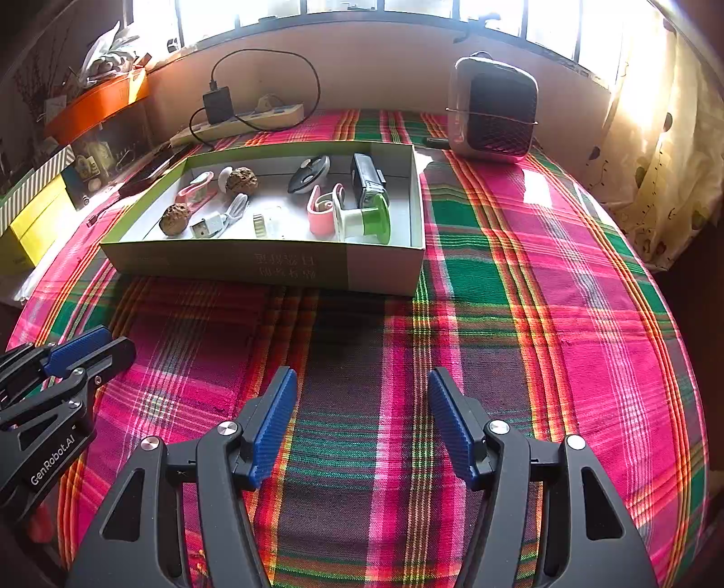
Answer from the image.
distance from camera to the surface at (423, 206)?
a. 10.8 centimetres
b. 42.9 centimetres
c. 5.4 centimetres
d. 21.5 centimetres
d.

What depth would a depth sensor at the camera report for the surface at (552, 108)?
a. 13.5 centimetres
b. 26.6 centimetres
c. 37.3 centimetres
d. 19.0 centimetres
c.

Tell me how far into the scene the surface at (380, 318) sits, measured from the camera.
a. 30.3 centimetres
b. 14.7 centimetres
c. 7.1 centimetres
b.

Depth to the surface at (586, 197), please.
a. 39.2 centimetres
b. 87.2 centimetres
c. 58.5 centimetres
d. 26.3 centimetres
d.

